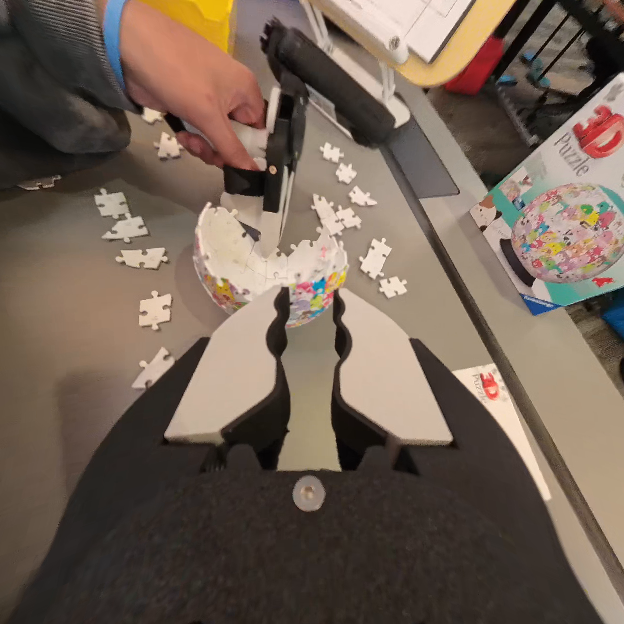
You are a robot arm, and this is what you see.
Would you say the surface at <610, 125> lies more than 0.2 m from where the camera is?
Yes.
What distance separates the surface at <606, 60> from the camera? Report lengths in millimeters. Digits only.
1694
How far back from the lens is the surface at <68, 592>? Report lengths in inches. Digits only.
1.5
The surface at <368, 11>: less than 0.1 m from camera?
No.
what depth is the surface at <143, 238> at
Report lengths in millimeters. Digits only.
280
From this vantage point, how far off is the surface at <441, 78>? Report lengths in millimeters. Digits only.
307
